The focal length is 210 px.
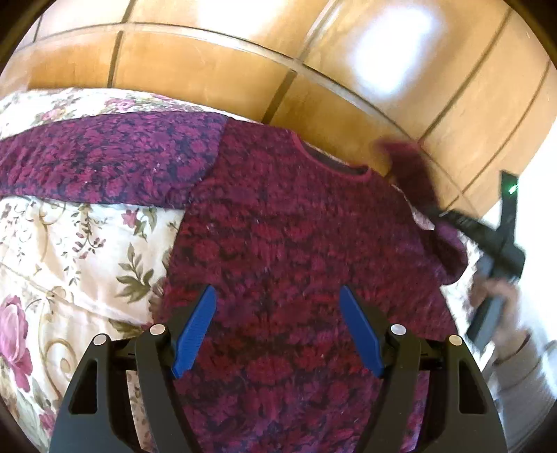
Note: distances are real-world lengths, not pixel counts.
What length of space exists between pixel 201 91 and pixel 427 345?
50.2cm

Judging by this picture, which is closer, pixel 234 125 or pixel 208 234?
pixel 208 234

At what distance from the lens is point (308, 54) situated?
12.37 inches

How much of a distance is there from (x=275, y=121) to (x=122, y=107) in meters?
0.32

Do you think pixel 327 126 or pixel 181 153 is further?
pixel 327 126

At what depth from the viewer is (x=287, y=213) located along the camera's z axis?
0.21 metres

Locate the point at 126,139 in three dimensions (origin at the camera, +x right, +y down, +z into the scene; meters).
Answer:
(-0.163, -0.100, 0.171)

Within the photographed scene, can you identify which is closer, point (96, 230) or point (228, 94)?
point (96, 230)

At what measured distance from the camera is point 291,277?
168mm

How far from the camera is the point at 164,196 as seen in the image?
166 millimetres

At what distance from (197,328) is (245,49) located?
452mm

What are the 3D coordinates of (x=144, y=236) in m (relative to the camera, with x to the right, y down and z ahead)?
(-0.103, 0.002, 0.143)

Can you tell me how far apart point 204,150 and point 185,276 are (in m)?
0.14

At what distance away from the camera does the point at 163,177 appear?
16.9 centimetres

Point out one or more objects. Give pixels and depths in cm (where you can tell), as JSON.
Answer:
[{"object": "person", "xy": [522, 376]}, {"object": "white wall", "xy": [532, 209]}, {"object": "raised sleeve", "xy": [410, 164]}, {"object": "glossy wooden panelled wall", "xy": [243, 69], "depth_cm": 33.4}]

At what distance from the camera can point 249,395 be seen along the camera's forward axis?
0.10 m

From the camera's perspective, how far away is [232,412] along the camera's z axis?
0.09 meters

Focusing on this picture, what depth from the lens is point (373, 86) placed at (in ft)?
1.20
